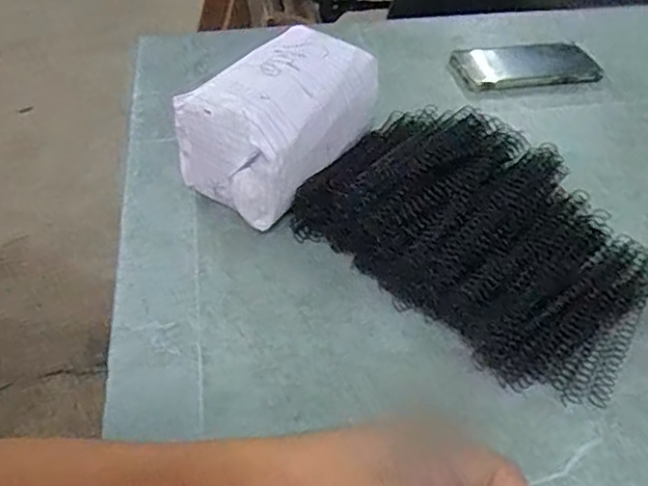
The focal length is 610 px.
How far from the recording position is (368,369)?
45.7 centimetres

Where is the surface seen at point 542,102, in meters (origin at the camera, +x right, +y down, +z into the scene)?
(0.260, -0.168, 0.727)

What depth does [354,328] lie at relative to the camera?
1.570 ft

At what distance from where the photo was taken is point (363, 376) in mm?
454

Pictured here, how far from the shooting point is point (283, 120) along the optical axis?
0.493m

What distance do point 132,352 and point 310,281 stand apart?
15.0 centimetres

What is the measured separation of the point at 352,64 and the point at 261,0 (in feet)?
3.345

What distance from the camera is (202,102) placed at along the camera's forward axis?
0.496 meters

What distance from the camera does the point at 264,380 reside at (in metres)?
0.448

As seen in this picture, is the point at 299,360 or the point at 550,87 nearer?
the point at 299,360

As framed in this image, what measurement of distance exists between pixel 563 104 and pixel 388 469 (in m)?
0.581

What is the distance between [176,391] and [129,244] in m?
0.154

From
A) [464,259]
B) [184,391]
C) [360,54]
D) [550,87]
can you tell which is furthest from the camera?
[550,87]

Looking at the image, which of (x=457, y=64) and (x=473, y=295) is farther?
(x=457, y=64)

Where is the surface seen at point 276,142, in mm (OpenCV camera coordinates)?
(-39, -81, 483)

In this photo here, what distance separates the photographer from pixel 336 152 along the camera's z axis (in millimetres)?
553

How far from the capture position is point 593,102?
28.69 inches

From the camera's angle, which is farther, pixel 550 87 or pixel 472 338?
pixel 550 87

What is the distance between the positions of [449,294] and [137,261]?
0.860ft

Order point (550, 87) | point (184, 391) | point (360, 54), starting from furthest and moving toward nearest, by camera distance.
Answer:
1. point (550, 87)
2. point (360, 54)
3. point (184, 391)

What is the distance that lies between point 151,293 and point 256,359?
0.108 meters

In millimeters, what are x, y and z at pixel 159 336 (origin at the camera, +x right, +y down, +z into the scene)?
(-126, 70, 470)

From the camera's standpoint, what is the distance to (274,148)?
1.581 feet
